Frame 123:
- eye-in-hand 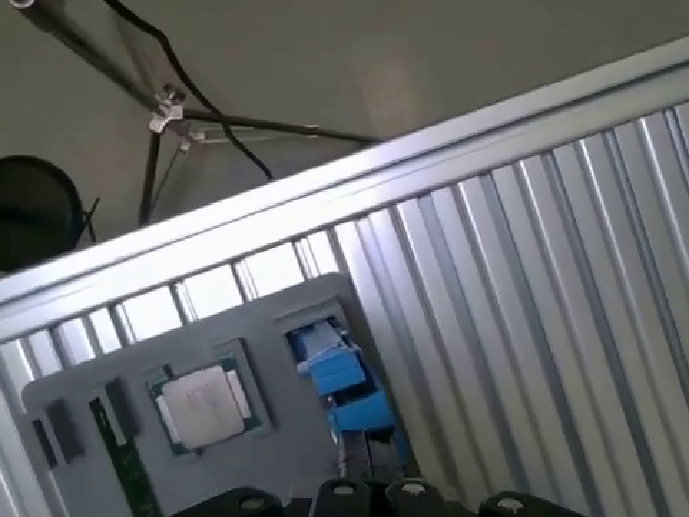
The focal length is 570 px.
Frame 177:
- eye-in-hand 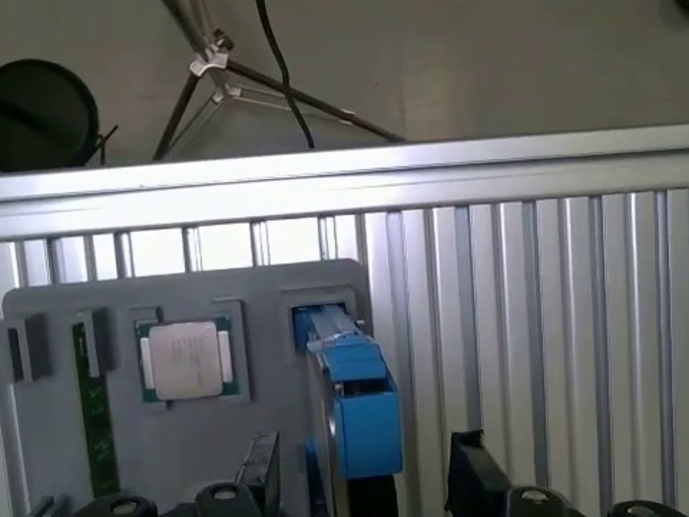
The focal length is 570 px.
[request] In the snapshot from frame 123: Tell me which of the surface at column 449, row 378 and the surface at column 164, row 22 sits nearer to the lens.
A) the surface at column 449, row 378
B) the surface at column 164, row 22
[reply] A
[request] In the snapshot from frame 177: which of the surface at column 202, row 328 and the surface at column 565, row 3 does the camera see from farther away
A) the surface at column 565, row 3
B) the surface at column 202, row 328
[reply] A
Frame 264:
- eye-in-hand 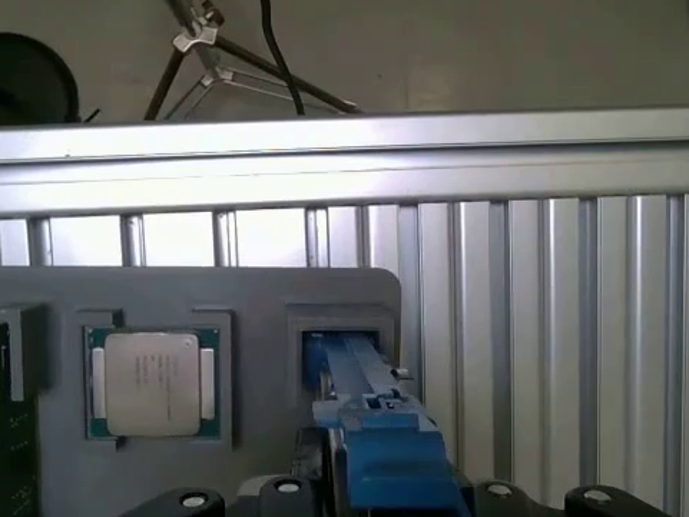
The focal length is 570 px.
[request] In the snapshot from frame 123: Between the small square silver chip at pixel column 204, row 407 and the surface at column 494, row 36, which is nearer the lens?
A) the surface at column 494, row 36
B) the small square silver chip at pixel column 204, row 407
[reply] B
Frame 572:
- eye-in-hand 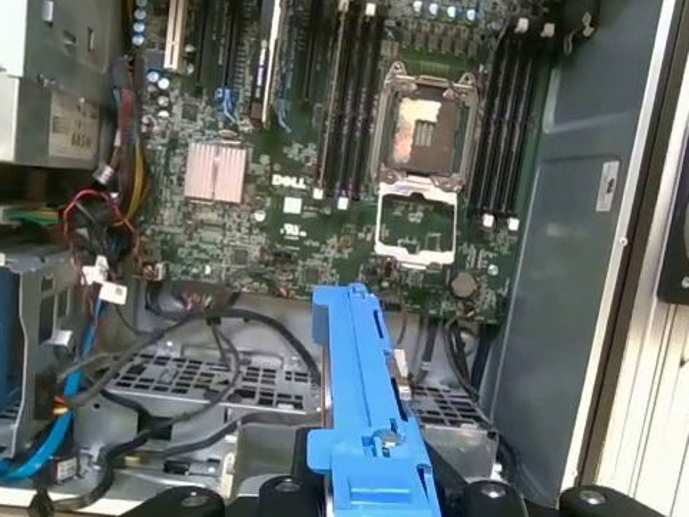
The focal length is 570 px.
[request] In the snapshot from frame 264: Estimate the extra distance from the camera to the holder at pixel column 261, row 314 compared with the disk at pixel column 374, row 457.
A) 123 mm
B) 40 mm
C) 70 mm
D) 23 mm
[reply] A
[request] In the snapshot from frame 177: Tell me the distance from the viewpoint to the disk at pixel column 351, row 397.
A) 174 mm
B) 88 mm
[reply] A
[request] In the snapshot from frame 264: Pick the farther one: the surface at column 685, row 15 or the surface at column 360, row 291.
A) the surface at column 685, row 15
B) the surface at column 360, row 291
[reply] A
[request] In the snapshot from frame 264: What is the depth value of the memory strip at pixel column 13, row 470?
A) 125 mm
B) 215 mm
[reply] B
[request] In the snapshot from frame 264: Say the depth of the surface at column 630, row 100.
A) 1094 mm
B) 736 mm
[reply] A
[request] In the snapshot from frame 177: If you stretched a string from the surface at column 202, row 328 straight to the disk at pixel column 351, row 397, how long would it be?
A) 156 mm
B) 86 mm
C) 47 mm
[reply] A
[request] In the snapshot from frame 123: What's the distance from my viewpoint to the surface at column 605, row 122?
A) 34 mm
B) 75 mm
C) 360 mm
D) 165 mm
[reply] C
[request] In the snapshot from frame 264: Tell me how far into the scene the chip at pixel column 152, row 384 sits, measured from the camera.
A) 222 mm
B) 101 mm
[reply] A
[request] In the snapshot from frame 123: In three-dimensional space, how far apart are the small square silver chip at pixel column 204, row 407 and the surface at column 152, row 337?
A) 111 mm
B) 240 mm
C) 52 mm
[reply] C
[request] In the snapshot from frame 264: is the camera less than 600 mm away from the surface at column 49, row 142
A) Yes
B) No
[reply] A
